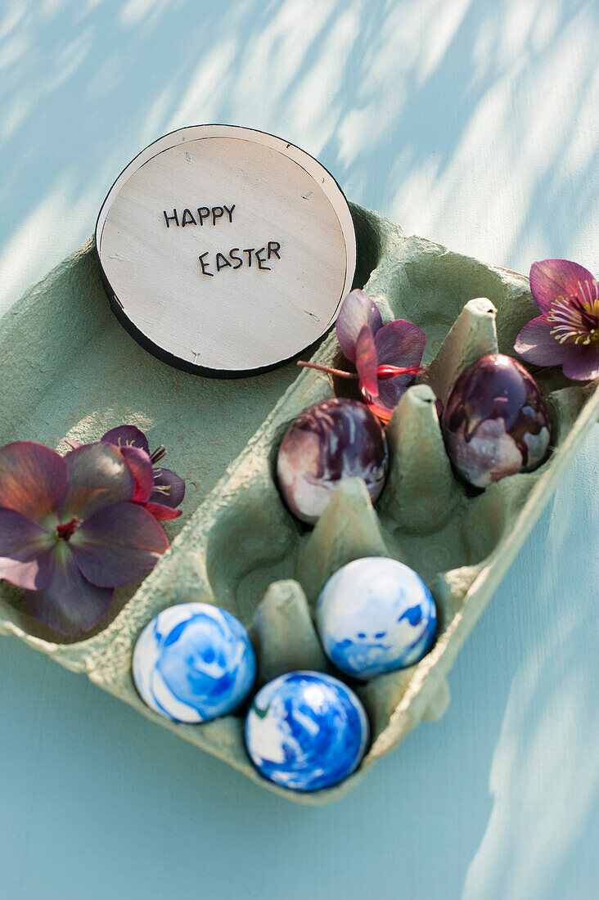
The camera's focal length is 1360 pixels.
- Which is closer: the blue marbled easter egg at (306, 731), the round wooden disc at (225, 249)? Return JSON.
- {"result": "blue marbled easter egg"}
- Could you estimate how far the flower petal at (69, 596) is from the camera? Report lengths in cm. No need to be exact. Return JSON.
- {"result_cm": 49}
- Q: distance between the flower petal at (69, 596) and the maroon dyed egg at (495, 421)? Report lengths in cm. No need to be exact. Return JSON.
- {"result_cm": 17}
